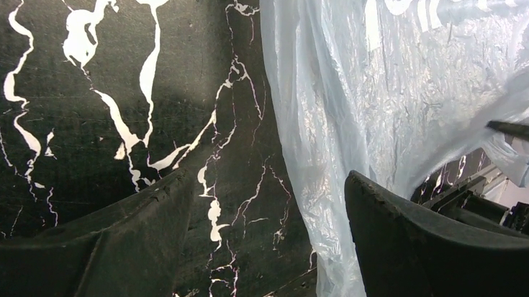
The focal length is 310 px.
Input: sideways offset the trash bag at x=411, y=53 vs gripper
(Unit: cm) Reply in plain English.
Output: Best guess: 11.6 cm to the right.
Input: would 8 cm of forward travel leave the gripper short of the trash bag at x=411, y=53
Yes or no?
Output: Yes
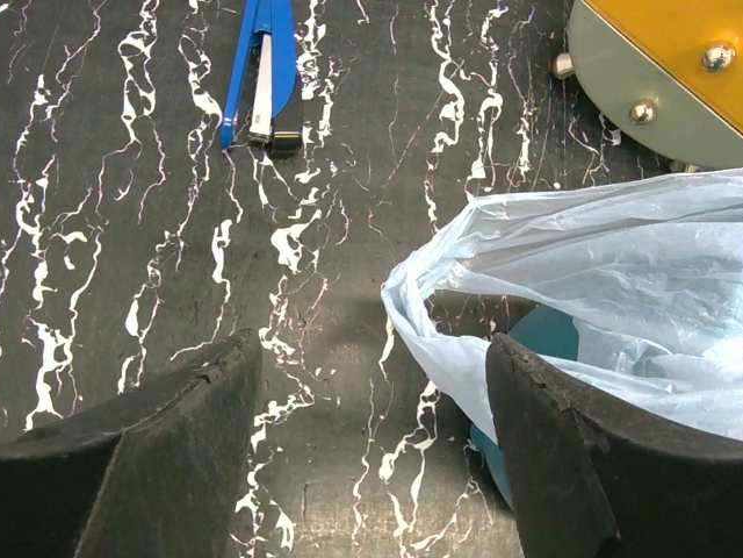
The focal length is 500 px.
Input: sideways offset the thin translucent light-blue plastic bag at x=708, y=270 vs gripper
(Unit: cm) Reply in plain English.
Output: Best guess: 12.2 cm to the right.
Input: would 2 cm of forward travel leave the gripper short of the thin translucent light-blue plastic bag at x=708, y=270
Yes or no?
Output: Yes
